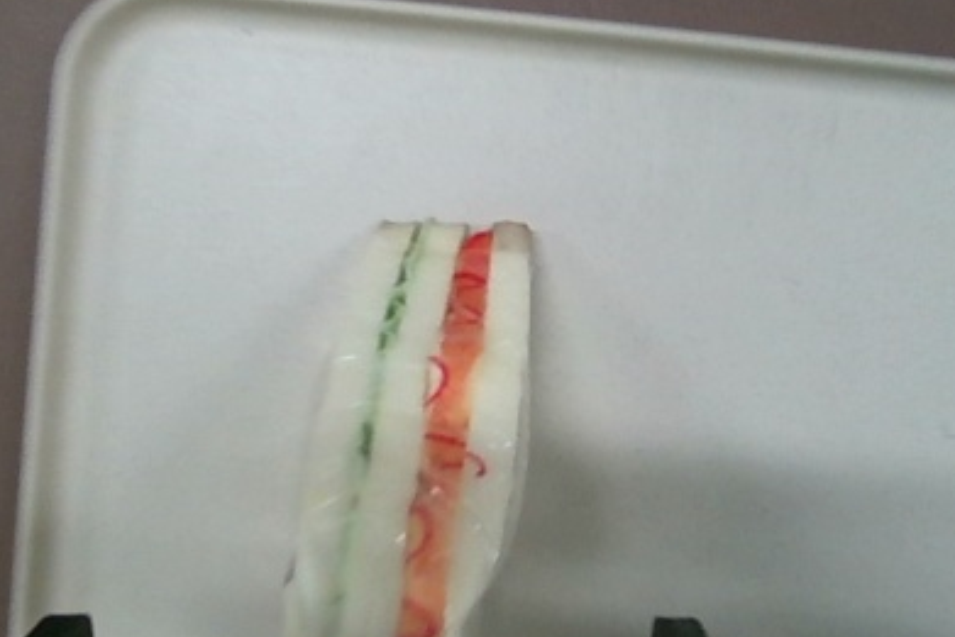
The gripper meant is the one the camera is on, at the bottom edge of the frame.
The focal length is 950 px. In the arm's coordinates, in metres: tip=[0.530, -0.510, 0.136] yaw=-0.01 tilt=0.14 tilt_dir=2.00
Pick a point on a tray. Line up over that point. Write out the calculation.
Tray: pixel (880, 345)
Spot straight below the gripper: (409, 551)
Error right in the picture ≈ 0.136 m
Error up in the picture ≈ 0.040 m
Picture right, in the arm's axes = (cos(yaw), sin(yaw)) = (cos(-0.01), sin(-0.01)) = (1.000, -0.010)
Picture up, in the arm's axes = (-sin(yaw), cos(yaw)) = (0.010, 1.000)
Move = error right * picture right + error up * picture up = 0.136 * (1.000, -0.010) + 0.040 * (0.010, 1.000) = (0.136, 0.039) m
New position = tip + move = (0.530, -0.510) + (0.136, 0.039) = (0.666, -0.471) m
Distance to move = sqrt(0.136^2 + 0.039^2) = 0.141 m
Lined up before moving (within 0.02 m)? 0.141 >= 0.02, so no
